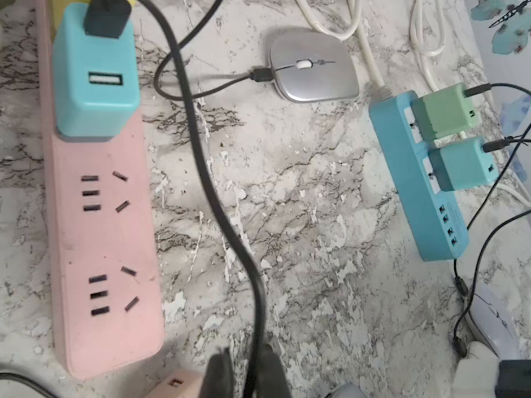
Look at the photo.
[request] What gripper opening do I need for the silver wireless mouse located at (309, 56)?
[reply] 0.060 metres
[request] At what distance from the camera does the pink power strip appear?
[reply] 0.172 metres
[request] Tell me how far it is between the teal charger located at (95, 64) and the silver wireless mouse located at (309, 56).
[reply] 0.211 metres
